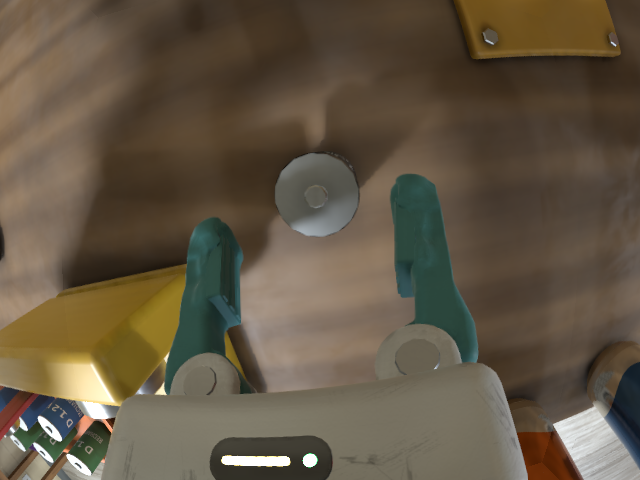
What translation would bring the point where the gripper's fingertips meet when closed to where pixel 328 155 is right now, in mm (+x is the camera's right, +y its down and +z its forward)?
(7, -25, -1)

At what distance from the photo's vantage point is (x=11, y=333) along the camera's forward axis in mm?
134

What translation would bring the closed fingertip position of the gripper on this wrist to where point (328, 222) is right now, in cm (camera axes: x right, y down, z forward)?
(0.7, 0.1, 0.6)

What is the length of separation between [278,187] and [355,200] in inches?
1.20

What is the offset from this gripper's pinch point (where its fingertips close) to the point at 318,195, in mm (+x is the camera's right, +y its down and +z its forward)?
(3, -9, 1)

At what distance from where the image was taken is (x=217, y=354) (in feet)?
0.247

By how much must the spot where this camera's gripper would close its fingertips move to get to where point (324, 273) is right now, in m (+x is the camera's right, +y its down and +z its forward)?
(0.006, 0.028, 0.075)

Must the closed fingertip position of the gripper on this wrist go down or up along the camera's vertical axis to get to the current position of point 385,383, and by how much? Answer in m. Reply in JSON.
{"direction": "down", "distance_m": 0.030}

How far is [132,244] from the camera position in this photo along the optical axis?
20.5cm

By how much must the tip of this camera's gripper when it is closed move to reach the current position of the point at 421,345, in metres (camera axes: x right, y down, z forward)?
(0.024, 0.029, -0.059)

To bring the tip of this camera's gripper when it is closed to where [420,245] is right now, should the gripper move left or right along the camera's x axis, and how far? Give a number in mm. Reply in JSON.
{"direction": "right", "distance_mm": 31}

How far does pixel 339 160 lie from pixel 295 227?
32 mm

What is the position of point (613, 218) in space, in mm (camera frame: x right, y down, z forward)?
(209, -15, 168)

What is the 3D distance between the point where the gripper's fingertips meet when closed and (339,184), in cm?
1.8

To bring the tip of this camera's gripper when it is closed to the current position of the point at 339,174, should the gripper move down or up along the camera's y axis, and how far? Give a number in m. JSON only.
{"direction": "up", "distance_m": 0.017}

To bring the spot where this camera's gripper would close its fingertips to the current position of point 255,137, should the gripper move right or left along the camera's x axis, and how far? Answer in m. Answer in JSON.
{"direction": "left", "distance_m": 0.033}

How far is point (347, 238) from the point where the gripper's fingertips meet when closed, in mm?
70

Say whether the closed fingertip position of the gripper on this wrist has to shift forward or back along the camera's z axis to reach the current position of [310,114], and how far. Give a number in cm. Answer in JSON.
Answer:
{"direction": "forward", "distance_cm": 5.0}

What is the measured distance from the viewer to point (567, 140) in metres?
0.159

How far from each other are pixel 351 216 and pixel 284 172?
0.031 meters
